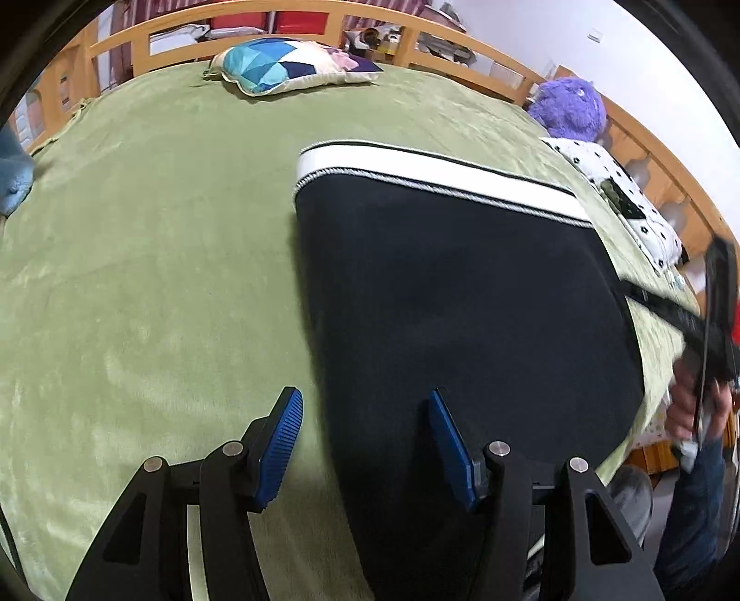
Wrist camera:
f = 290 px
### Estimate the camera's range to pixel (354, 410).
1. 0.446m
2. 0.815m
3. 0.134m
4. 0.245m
3. 0.134m

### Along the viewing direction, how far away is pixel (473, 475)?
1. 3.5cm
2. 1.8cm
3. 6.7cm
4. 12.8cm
3. 6.7cm

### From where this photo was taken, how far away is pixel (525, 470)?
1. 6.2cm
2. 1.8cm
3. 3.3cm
1. 6.2cm

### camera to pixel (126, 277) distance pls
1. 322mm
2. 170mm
2. 170mm

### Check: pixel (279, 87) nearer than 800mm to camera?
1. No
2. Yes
2. Yes

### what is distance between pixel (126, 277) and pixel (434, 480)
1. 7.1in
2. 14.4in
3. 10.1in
3. 10.1in

